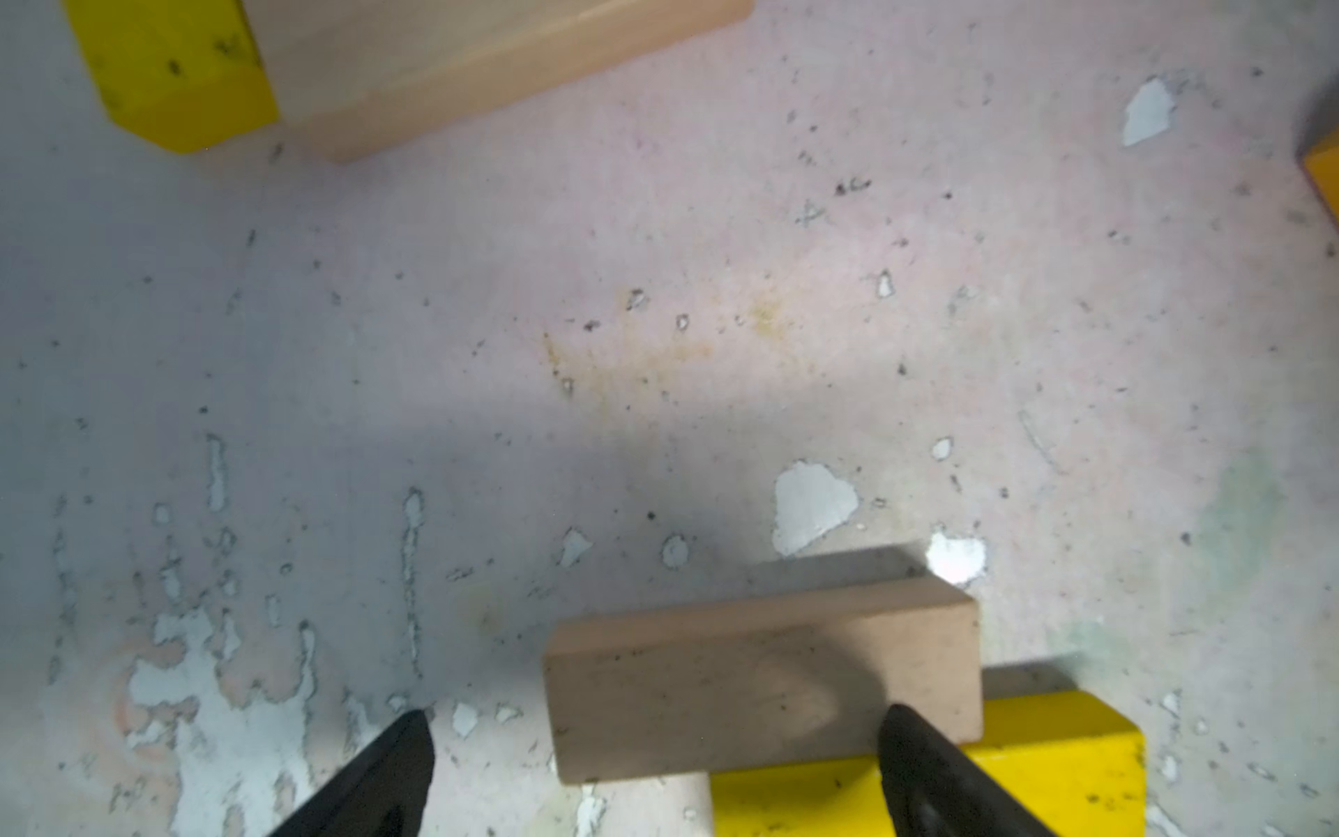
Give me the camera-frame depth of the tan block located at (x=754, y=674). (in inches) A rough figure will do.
Around 4 inches.

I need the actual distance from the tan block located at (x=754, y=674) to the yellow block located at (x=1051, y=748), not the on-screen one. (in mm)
They're about 64 millimeters apart.

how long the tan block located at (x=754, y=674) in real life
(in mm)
Estimated 89 millimeters.

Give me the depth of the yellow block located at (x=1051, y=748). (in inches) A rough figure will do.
The camera is 4 inches from the yellow block located at (x=1051, y=748).

